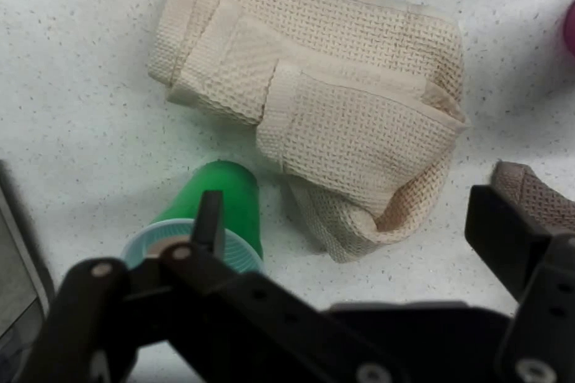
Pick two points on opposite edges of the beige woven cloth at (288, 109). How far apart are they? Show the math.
Real span ≈ 21.3 cm
Endpoints: (150, 73), (450, 152)
Span in pixels = √((450 - 150)² + (152 - 73)²) = 310 px
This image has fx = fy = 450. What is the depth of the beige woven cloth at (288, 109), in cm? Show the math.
Distance from the camera = focal length · real span / span in pixels = 450 · 21.3 / 310 = 30.9 cm
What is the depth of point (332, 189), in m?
0.294
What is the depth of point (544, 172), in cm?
34.3
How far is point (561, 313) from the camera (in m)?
0.084
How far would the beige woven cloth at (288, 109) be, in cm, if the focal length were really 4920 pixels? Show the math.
Distance from the camera = focal length · real span / span in pixels = 4920 · 21.3 / 310 = 338.1 cm
